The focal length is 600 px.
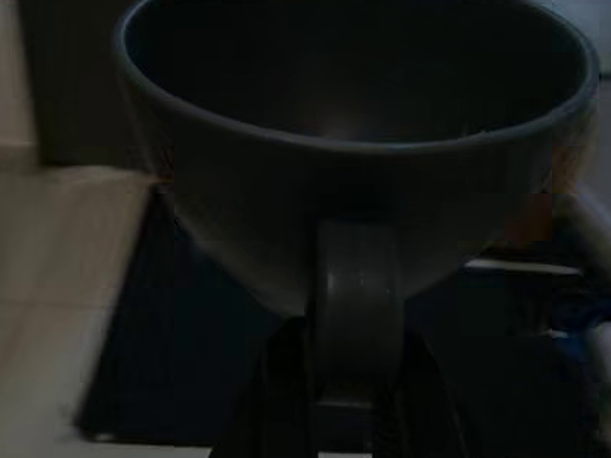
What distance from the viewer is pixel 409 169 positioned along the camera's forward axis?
8.6 centimetres

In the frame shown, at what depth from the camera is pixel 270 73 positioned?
16.5 centimetres

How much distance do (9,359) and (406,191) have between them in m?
1.074

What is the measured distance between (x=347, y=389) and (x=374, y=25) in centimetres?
11.8

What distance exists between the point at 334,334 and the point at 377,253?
0.046ft

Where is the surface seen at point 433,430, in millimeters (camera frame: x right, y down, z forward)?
(17, 27, 79)

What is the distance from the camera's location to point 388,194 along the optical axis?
89 mm

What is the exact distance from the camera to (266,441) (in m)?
0.073

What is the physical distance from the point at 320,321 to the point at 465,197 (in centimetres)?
3.2

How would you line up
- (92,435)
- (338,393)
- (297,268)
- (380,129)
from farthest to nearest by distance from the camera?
(92,435) → (380,129) → (297,268) → (338,393)

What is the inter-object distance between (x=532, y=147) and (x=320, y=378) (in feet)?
0.158

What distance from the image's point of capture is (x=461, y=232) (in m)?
0.103

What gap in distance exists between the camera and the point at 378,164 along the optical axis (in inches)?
3.34

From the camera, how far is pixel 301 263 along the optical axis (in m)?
0.101

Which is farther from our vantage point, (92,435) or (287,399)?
(92,435)

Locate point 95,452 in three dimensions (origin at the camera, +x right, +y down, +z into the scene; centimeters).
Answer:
(-31.7, 33.8, 86.9)

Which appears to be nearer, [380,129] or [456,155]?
[456,155]

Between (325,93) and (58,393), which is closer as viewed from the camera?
(325,93)

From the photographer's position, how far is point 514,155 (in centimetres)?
9.3

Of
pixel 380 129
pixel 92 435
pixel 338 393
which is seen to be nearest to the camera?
pixel 338 393

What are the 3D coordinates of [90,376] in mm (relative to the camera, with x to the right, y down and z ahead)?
(-366, 251, 988)

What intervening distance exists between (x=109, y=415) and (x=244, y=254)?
91.7 centimetres

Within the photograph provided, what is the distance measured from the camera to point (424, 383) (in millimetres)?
88
